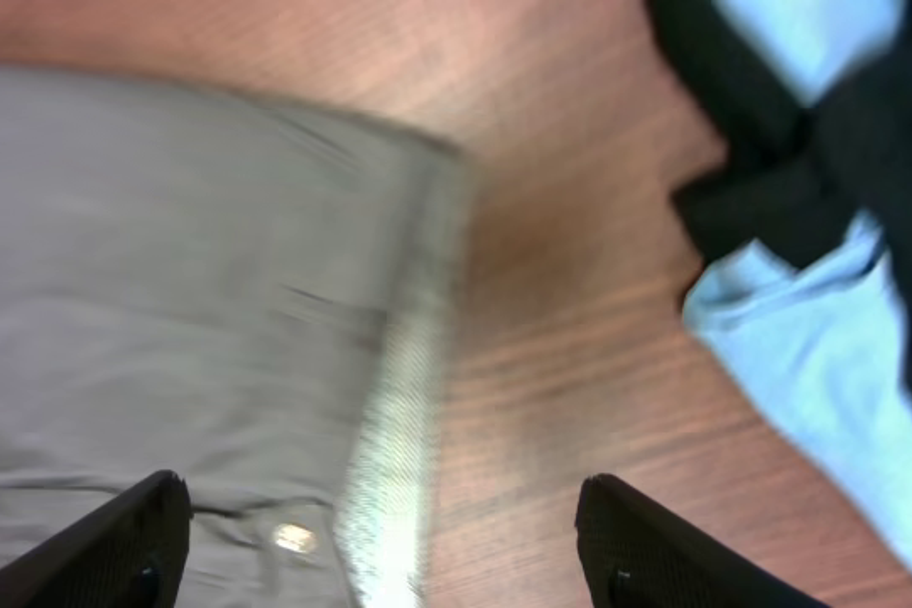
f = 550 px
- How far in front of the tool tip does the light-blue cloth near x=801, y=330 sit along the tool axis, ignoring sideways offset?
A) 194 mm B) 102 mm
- B)
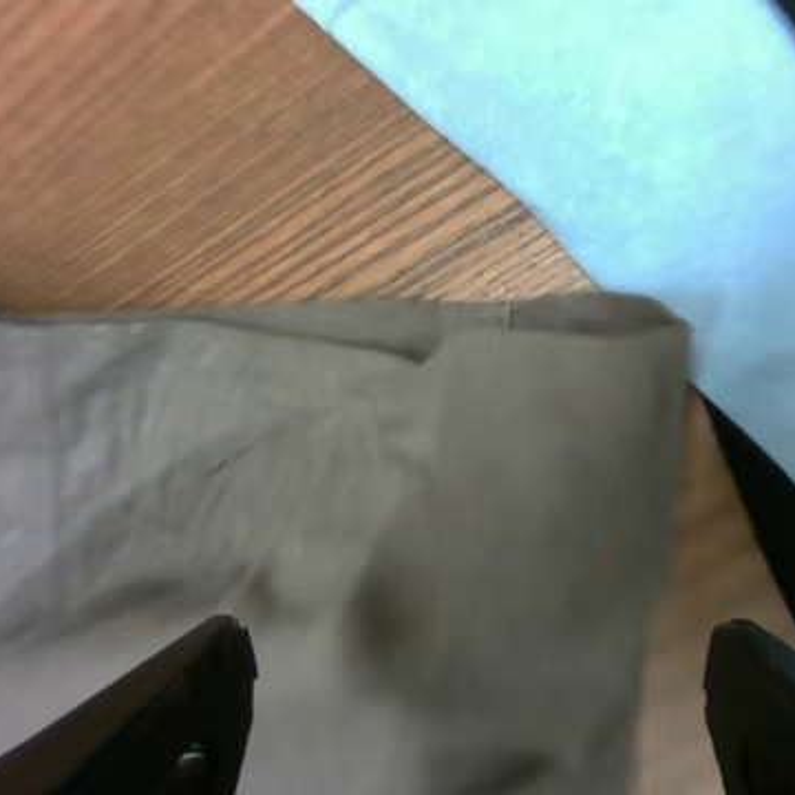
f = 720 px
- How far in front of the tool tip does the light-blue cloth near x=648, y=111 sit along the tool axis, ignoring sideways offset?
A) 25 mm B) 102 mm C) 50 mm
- B)
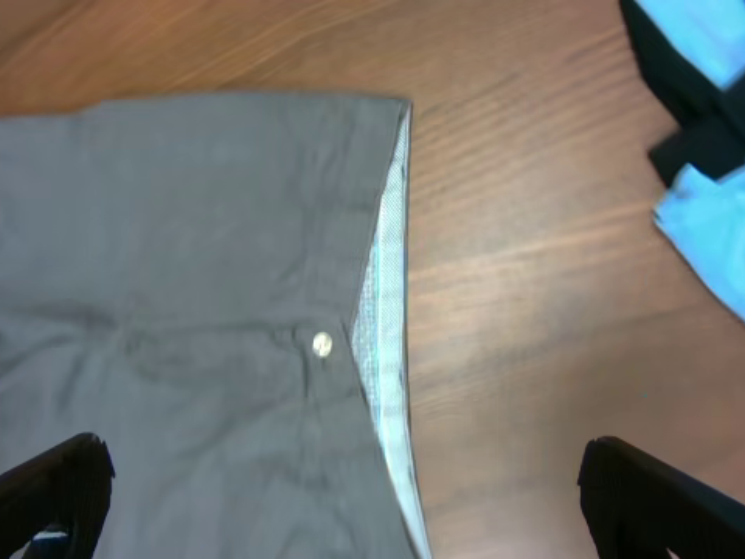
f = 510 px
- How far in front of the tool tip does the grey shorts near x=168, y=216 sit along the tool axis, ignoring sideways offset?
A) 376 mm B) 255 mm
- A)
